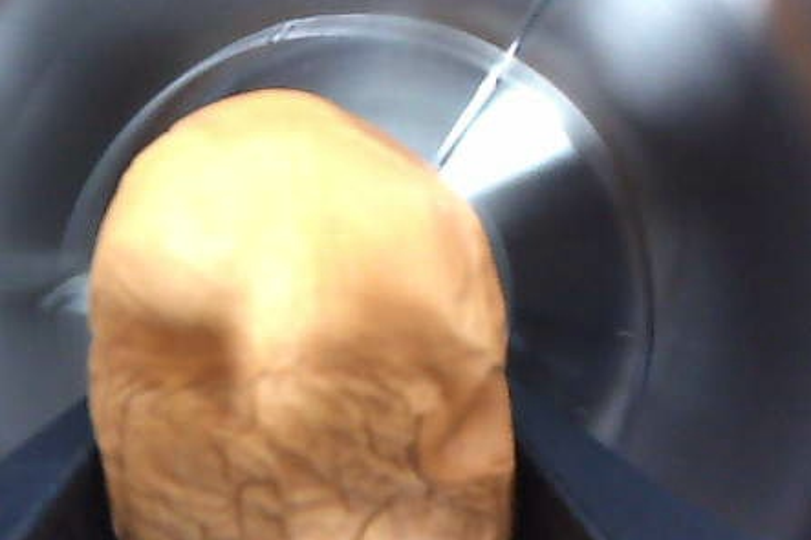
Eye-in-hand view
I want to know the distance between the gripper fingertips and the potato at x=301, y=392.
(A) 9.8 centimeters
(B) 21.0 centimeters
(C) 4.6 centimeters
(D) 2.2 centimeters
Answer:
(C)
